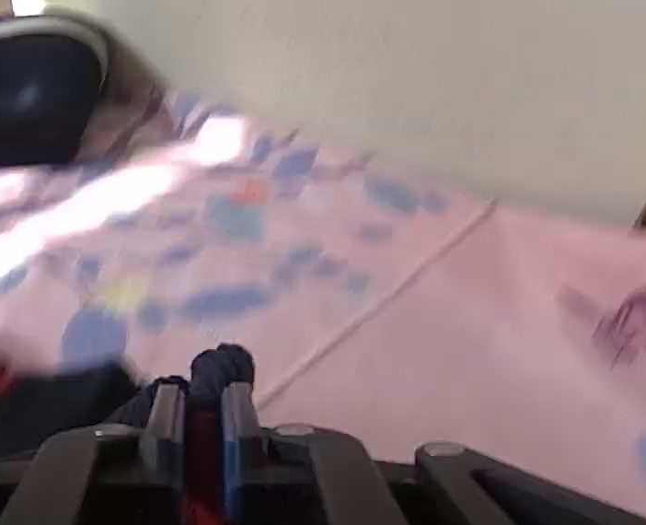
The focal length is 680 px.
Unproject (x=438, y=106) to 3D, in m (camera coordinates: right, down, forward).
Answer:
(0.085, -0.110, 0.474)

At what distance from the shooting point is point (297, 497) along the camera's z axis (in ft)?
0.291

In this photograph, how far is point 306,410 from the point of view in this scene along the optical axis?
0.359 meters

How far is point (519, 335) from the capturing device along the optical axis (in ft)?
1.347

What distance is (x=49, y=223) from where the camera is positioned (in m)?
0.525

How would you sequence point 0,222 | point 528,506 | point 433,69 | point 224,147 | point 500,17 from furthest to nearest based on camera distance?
1. point 224,147
2. point 0,222
3. point 433,69
4. point 500,17
5. point 528,506

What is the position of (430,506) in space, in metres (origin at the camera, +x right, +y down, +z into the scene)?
(0.014, 0.031, 0.082)

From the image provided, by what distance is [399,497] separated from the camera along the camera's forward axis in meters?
0.085

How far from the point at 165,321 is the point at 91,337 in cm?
4.8

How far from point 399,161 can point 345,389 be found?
0.206 metres

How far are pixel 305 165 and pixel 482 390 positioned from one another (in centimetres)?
26.8

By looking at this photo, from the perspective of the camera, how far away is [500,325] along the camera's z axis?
1.390 ft

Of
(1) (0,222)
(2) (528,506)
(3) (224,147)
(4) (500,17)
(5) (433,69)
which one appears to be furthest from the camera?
(3) (224,147)

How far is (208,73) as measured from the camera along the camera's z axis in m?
0.581

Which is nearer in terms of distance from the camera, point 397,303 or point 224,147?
point 397,303

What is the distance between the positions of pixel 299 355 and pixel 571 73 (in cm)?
24.7

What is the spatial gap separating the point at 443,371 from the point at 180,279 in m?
0.192

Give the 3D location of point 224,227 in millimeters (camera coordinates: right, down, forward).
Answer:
(-76, -27, 525)

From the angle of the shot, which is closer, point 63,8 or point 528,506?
point 528,506

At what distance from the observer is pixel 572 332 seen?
40.7 cm

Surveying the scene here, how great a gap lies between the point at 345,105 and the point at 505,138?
0.432 ft

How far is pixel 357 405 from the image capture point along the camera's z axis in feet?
1.192

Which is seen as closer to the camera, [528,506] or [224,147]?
[528,506]
